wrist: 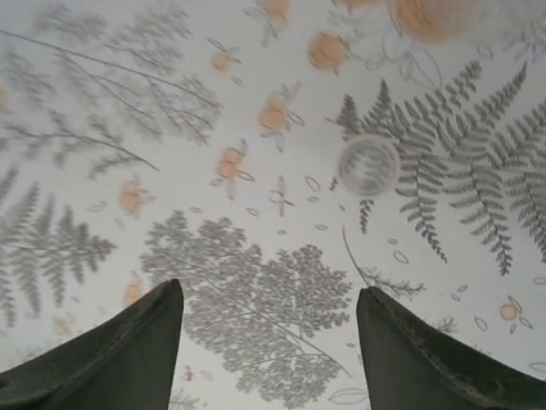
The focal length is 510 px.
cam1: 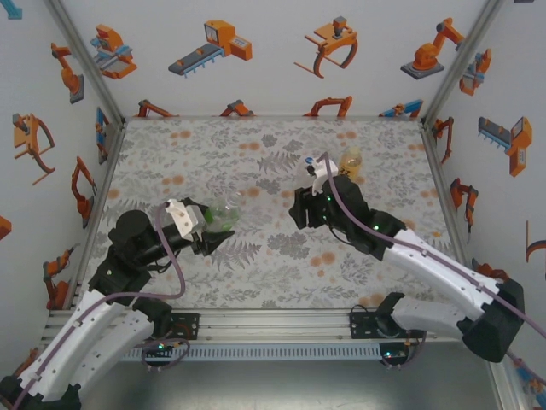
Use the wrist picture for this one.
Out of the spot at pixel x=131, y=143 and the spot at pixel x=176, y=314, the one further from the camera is the spot at pixel x=131, y=143.
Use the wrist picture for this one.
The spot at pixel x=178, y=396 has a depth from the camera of 29 cm.
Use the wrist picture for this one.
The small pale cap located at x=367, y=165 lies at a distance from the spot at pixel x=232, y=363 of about 13 cm.
